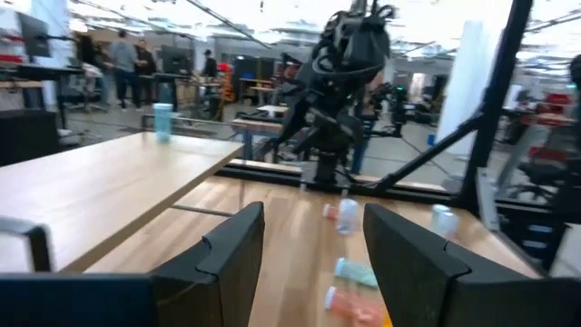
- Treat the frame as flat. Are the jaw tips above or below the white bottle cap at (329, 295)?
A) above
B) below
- A)
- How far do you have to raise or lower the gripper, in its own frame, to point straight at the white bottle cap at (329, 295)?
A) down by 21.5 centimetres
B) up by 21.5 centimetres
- A)
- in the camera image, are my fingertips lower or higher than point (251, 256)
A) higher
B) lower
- A)
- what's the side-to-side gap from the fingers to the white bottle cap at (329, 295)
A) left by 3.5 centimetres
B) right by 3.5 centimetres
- B)
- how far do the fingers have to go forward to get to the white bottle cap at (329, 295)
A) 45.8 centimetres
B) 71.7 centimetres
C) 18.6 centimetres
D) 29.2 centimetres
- C)
